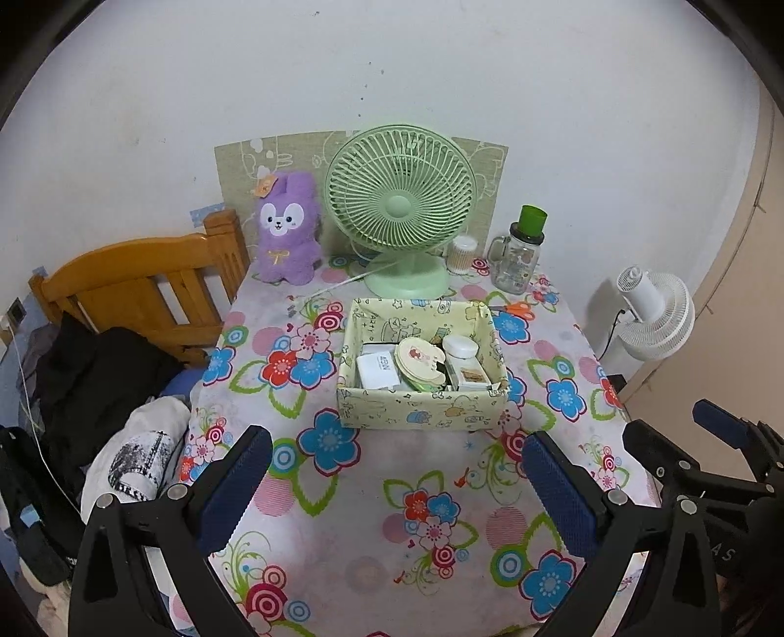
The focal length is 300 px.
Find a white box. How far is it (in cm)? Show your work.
Pixel: (377, 369)
Endpoints: (359, 373), (395, 367)
Size in pixels = √((395 - 359)² + (373 - 367)²) = 36 px
Physical size ≈ 4.7 cm
Distance = focal length · physical size / size in pixels = 300 · 4.7 / 36 = 39.2 cm
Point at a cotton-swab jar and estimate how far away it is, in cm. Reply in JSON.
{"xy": [463, 255], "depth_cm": 60.4}
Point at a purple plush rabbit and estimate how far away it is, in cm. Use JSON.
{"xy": [287, 233], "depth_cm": 51.2}
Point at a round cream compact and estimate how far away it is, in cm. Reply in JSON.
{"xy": [420, 361], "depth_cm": 41.2}
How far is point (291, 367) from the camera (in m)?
0.451
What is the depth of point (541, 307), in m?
0.587
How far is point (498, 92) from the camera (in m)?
0.407
